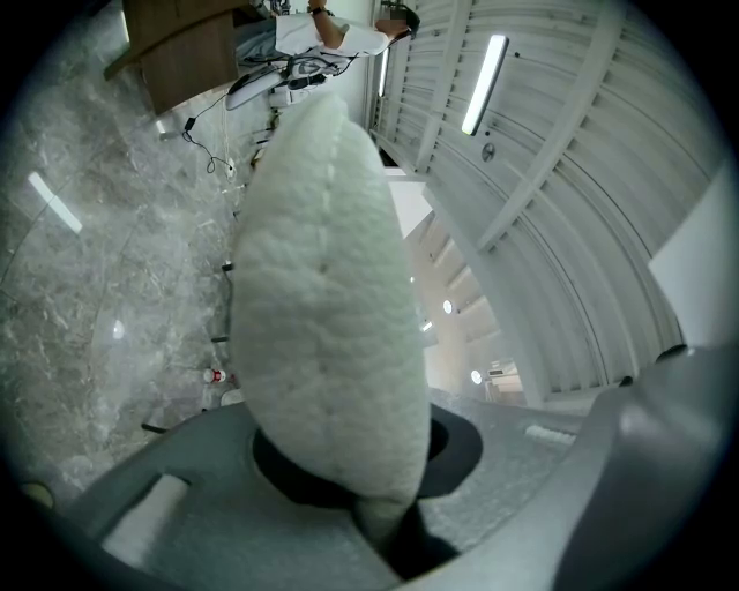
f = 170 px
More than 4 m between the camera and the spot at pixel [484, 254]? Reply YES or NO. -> NO.
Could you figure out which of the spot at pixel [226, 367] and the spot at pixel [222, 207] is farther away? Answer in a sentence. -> It's the spot at pixel [222, 207].
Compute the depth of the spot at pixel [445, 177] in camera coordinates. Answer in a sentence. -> The spot at pixel [445, 177] sits about 2.38 m away.
